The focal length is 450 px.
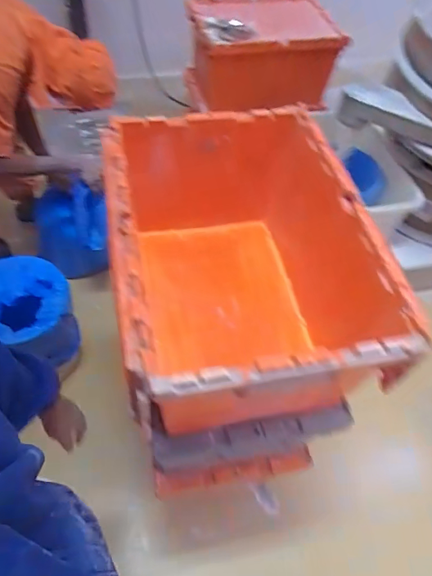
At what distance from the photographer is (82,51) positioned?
1234 millimetres

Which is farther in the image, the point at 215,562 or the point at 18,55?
the point at 215,562

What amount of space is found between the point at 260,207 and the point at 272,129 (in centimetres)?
21.7

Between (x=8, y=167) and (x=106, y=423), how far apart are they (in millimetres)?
879

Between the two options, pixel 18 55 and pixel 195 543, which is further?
pixel 195 543

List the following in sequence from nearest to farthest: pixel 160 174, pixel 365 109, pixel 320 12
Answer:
pixel 160 174
pixel 365 109
pixel 320 12

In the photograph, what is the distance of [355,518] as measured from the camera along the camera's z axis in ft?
4.334

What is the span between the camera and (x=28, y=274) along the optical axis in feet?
4.455

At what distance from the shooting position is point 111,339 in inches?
66.16

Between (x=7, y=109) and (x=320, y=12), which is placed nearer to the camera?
(x=7, y=109)

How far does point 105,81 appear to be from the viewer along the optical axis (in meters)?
1.255

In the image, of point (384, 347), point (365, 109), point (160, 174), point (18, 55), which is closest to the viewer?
point (384, 347)

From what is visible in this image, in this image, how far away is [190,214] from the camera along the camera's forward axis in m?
1.161

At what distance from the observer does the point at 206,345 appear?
1.027 metres

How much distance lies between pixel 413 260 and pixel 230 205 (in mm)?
1043

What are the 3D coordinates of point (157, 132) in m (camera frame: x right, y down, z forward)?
(-0.127, -0.336, 0.963)

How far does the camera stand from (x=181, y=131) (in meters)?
0.961

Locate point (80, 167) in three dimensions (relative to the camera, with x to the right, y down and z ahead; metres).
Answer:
(-0.427, -0.379, 1.402)

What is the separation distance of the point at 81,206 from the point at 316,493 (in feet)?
3.938

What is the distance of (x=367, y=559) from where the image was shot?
49.19 inches

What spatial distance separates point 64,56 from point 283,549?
5.039 feet

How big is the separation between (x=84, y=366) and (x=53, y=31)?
1.075 metres

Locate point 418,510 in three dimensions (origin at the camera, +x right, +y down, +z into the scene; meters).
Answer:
(0.581, 0.638, 1.292)
